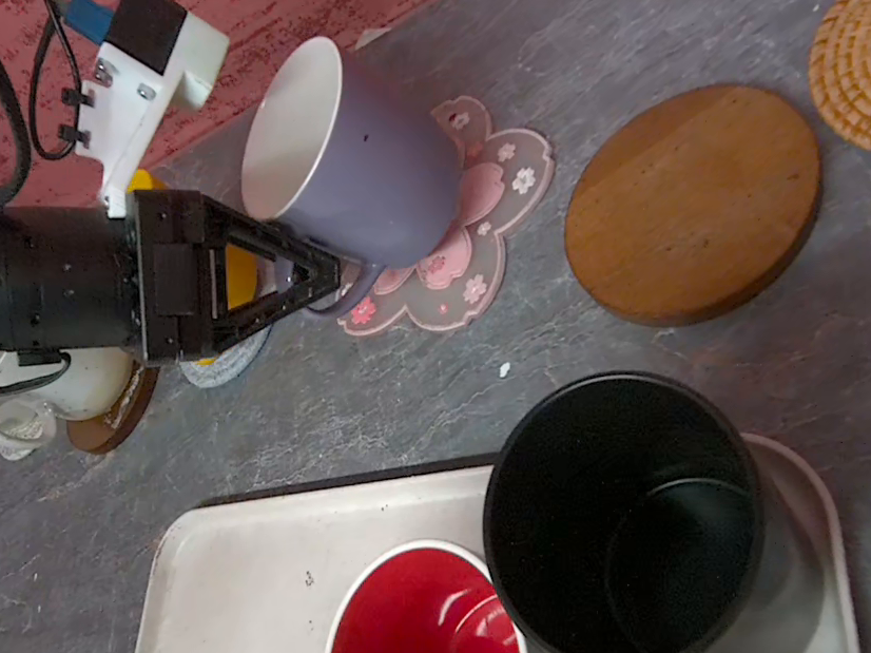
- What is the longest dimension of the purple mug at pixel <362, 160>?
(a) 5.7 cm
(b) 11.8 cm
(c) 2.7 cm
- b
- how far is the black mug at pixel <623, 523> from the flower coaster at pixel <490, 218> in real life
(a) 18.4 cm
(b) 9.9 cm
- a
